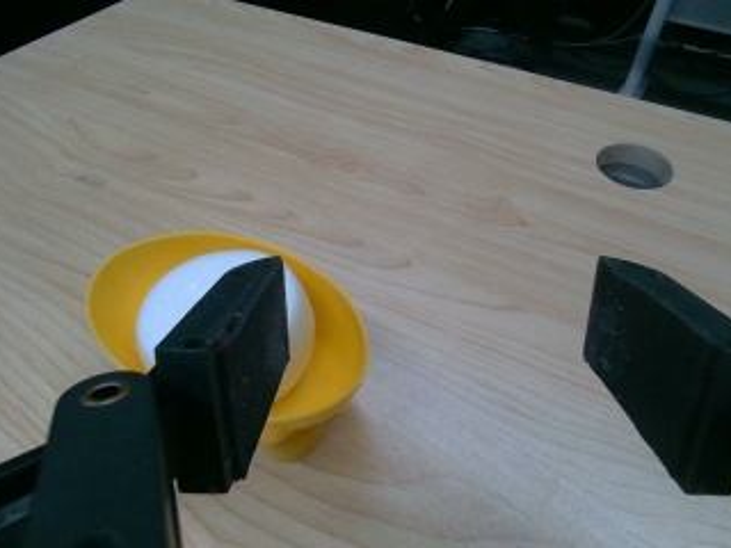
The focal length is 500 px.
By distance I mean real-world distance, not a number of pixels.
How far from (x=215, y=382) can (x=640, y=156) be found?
0.356 meters

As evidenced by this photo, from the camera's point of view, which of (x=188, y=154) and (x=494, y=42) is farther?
(x=494, y=42)

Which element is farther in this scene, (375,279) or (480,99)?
(480,99)

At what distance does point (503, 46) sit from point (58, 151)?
5.210ft

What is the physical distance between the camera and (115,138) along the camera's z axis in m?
0.379

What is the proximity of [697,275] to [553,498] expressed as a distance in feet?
0.510

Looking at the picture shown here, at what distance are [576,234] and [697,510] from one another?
154 mm

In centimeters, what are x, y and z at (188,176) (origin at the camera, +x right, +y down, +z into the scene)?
(-11.9, -6.6, 34.3)

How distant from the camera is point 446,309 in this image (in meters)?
0.258

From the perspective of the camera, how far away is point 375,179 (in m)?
0.330

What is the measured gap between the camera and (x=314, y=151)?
1.156ft

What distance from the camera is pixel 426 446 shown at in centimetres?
21.3

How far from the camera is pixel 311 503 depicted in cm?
20.2

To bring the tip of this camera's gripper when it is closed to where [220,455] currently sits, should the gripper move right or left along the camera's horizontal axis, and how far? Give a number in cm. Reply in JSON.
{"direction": "left", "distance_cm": 3.7}

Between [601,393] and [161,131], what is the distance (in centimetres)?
34.8

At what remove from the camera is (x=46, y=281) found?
0.954 ft

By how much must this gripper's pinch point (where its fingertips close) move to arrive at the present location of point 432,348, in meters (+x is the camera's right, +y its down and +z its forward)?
(0.018, 0.028, 0.132)

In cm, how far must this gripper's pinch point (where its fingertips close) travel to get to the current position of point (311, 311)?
9.8

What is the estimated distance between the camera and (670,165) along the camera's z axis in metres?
0.322

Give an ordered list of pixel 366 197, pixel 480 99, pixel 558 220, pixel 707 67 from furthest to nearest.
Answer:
pixel 707 67
pixel 480 99
pixel 366 197
pixel 558 220

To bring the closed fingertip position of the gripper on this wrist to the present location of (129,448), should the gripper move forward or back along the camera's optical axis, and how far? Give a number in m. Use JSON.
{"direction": "back", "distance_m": 0.053}

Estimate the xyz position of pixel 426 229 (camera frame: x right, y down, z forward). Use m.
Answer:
(0.037, -0.027, 0.297)

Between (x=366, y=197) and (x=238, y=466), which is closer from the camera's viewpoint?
(x=238, y=466)

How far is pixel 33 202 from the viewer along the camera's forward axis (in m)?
0.337

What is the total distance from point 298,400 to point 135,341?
2.72 inches

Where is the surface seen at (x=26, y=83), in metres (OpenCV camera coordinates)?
(-0.289, -0.163, 0.440)

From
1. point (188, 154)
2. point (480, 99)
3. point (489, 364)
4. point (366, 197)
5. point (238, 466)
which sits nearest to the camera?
point (238, 466)
